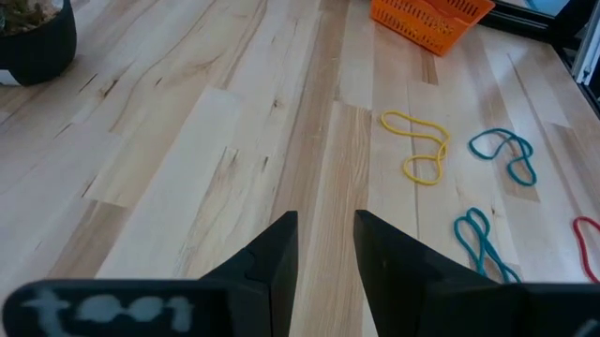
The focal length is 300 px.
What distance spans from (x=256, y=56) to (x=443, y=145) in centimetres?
23.3

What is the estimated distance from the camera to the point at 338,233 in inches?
9.42

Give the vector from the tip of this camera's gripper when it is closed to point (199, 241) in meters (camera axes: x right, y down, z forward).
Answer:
(-0.083, 0.031, 0.106)

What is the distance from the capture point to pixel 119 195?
225 mm

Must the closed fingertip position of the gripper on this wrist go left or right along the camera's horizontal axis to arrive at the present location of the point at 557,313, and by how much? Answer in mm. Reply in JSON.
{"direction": "right", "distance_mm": 21}

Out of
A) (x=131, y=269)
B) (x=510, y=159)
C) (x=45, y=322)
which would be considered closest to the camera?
(x=45, y=322)

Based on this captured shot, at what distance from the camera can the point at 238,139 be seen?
0.909 ft

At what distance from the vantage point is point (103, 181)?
23.0 cm

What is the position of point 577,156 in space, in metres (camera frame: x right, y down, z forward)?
(0.322, -0.017, 0.351)

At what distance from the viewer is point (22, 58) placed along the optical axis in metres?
0.241

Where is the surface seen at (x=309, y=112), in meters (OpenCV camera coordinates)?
(0.008, -0.061, 0.314)

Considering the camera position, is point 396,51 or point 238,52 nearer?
point 238,52

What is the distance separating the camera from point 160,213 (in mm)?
223

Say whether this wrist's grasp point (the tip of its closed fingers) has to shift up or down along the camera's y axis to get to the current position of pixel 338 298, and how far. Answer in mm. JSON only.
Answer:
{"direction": "down", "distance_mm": 69}

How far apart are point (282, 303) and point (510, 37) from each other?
0.630 meters

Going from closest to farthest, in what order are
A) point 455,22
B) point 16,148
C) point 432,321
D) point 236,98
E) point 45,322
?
1. point 45,322
2. point 432,321
3. point 16,148
4. point 236,98
5. point 455,22

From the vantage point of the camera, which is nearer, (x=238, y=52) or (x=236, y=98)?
(x=236, y=98)

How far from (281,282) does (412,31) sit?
18.04 inches

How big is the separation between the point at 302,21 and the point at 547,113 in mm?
350

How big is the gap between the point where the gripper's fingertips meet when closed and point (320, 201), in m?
0.144

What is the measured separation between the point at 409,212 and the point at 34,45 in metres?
0.337

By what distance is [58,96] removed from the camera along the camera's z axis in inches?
10.58

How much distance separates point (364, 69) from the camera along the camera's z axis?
0.378 metres

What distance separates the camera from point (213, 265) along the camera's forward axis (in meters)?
0.208

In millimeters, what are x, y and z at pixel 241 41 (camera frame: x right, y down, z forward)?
(-73, -158, 367)

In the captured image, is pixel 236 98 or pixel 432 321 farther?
pixel 236 98

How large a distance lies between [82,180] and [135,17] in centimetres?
23.4
